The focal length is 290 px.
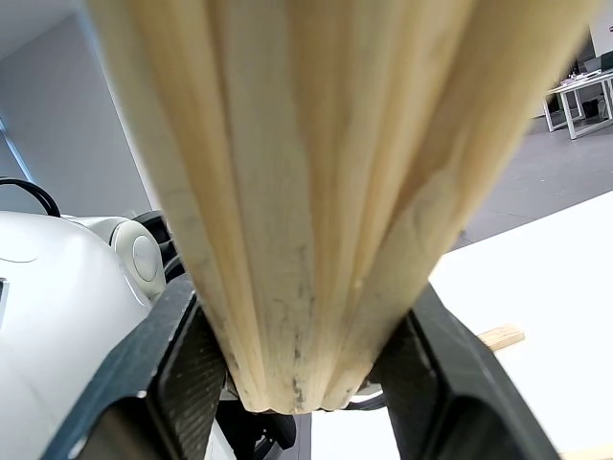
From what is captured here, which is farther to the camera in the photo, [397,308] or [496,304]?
[496,304]

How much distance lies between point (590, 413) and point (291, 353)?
12.99 inches

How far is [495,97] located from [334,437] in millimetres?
376

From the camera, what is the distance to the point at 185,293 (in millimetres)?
67

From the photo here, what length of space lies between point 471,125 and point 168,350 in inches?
2.42

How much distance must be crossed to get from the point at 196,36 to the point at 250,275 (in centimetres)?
3.5

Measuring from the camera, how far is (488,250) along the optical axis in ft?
1.910

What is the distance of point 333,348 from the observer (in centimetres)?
6.5

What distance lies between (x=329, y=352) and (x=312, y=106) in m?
0.052

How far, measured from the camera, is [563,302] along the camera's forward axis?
0.377 meters

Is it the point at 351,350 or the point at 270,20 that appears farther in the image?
the point at 351,350

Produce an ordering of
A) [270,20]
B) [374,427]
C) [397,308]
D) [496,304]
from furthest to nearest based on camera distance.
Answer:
[496,304]
[374,427]
[397,308]
[270,20]

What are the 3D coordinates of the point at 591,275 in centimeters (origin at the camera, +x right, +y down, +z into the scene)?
(40.0, 3.6, 40.0)

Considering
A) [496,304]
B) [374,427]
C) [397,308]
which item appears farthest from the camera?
[496,304]

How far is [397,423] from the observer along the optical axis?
6.6 cm

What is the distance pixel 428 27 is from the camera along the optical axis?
0.032m

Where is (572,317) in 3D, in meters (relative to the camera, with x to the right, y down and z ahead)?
(0.325, 0.082, 0.349)

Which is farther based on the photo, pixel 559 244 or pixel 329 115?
pixel 559 244

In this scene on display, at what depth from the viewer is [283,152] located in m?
0.038

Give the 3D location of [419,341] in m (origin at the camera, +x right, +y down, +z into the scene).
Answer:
(0.023, 0.018, 0.057)

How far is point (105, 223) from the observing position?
8.22 inches

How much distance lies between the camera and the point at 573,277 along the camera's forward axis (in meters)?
0.412

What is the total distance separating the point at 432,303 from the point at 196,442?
0.059m
